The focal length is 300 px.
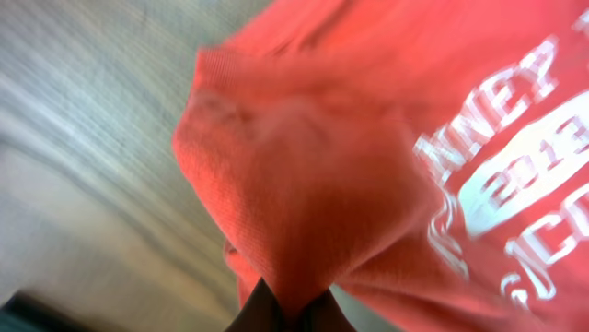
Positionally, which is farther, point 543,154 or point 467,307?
point 467,307

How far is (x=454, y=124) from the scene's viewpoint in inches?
7.92

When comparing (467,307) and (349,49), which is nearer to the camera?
(349,49)

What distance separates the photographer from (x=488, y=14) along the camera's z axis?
178 mm

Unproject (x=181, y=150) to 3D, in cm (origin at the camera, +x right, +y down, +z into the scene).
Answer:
(-7.5, -1.1, 19.8)

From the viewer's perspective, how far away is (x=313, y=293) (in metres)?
0.069

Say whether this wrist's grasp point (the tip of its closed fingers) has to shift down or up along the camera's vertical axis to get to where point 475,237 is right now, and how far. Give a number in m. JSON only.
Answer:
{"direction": "down", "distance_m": 0.022}

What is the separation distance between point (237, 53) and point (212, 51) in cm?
1.6

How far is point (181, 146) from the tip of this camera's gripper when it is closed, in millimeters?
134

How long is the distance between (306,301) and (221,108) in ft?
0.505

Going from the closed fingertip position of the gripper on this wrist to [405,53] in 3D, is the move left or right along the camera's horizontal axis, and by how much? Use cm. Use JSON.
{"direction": "right", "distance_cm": 7.0}

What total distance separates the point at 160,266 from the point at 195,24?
0.187 meters

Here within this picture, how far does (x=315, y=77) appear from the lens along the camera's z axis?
19.2cm

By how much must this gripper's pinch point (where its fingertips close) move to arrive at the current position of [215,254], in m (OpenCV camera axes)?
(-0.063, 0.036, 0.145)

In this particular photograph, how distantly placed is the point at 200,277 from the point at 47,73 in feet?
0.594

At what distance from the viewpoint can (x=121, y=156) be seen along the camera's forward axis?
21.0 cm

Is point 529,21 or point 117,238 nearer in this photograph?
point 529,21

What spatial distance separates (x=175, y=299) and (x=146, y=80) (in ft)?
0.594

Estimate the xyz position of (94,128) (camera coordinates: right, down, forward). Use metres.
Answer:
(-0.138, -0.026, 0.203)

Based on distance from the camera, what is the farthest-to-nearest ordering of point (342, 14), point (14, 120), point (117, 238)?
point (117, 238)
point (14, 120)
point (342, 14)

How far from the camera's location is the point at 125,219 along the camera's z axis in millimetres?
228

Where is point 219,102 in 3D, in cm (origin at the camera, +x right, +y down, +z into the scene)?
(-5.0, -4.2, 19.5)

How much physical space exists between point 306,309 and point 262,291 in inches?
0.47

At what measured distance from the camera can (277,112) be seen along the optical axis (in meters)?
0.191

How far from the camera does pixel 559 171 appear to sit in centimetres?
21.3

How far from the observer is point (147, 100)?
0.646ft

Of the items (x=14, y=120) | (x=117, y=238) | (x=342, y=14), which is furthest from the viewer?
(x=117, y=238)
